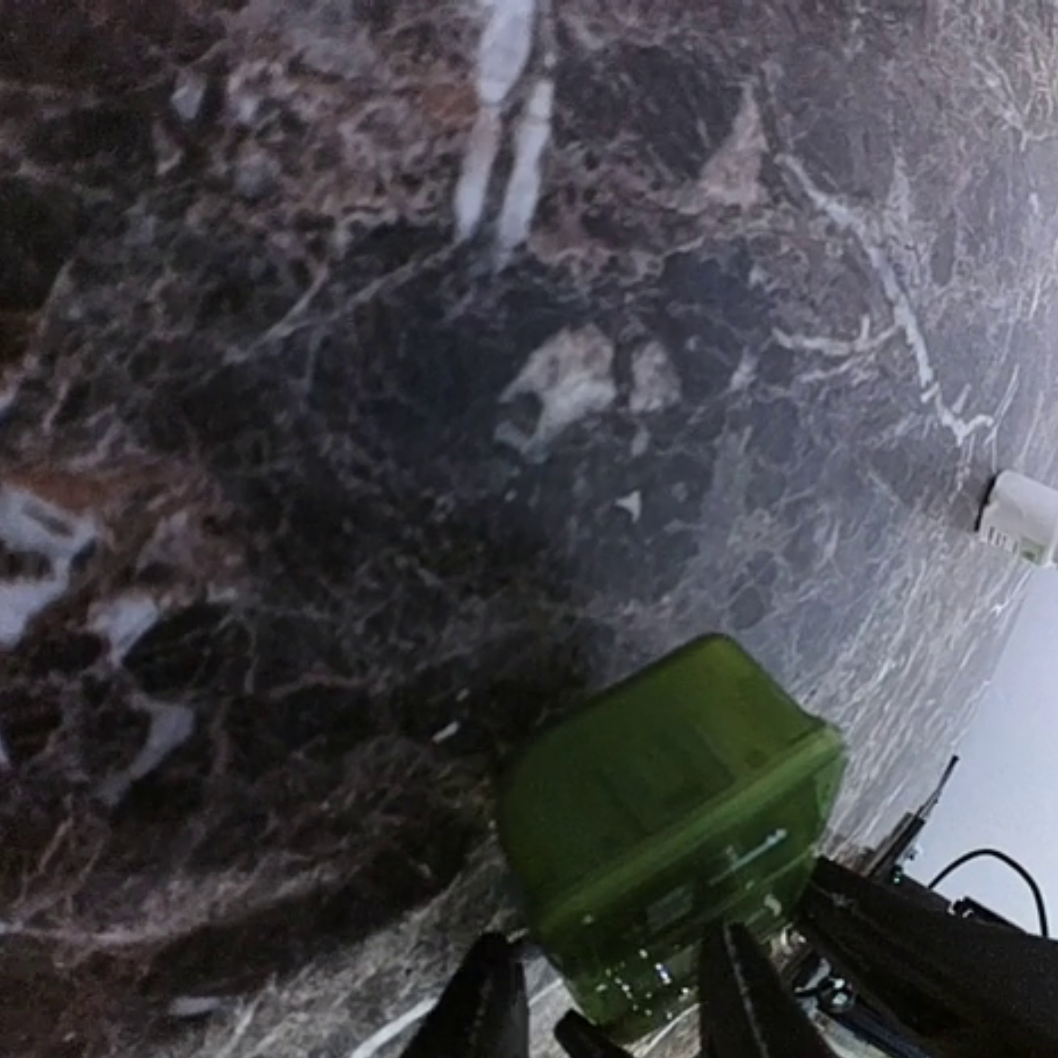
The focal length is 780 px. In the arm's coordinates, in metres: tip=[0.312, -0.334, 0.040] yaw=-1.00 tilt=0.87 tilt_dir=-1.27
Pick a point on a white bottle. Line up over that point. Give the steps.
White bottle: at (1034, 521)
Going straight down, the gripper lands at: (616, 960)
Gap right in the picture ≈ 0.233 m
Gap up in the picture ≈ -0.048 m (measured parallel to the ground, though from here the point appears above the landing spot)
Picture right, in the arm's axes = (cos(yaw), sin(yaw)) = (cos(-1.00), sin(-1.00)) = (0.540, -0.841)
Picture up, in the arm's axes = (-sin(yaw), cos(yaw)) = (0.841, 0.540)
Move = gap right * picture right + gap up * picture up = 0.233 * (0.540, -0.841) + (-0.048) * (0.841, 0.540) = (0.085, -0.222) m
New position = tip + move = (0.312, -0.334) + (0.085, -0.222) = (0.397, -0.556) m
Distance to move = sqrt(0.085^2 + (-0.222)^2) = 0.238 m
Lined up already (within 0.02 m)? 0.238 >= 0.02, so no
